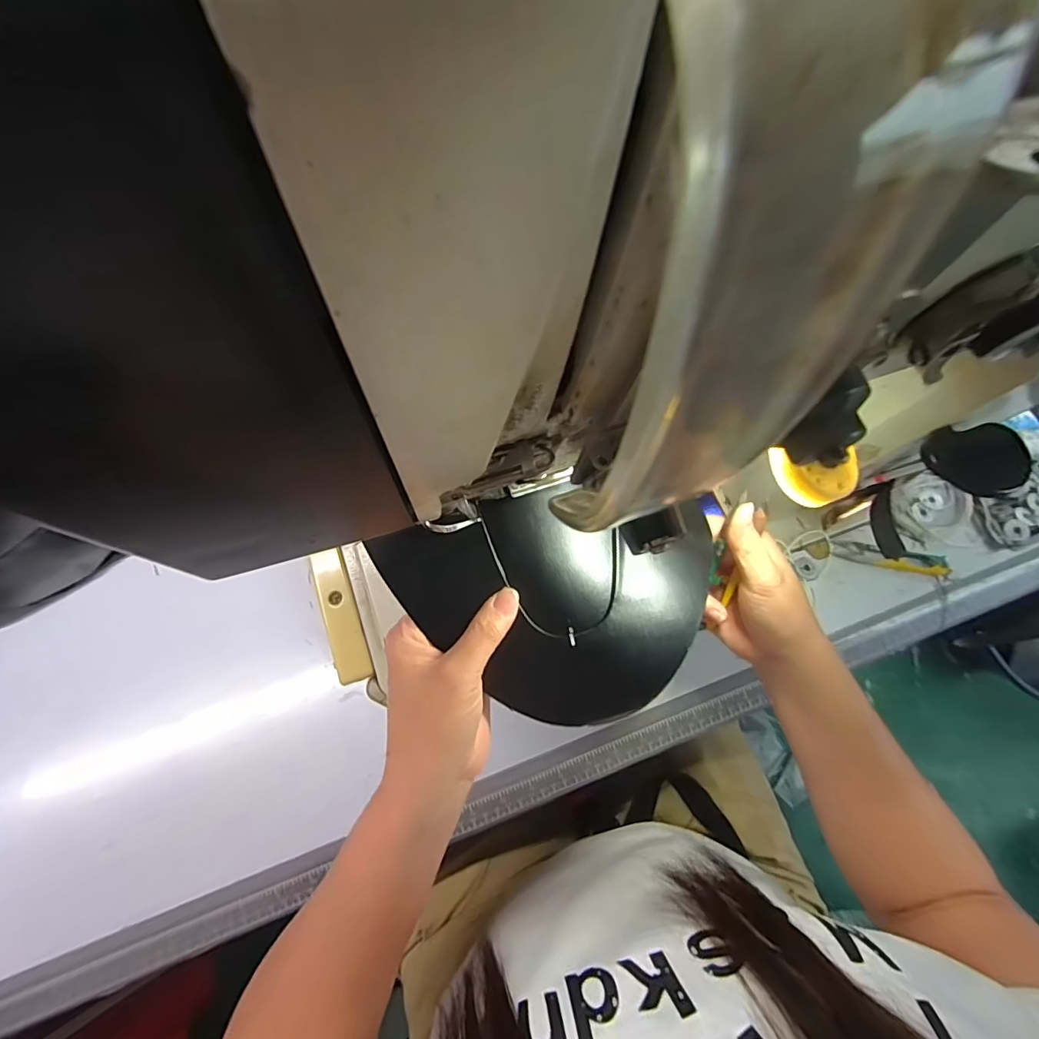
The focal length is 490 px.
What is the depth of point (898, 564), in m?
0.477
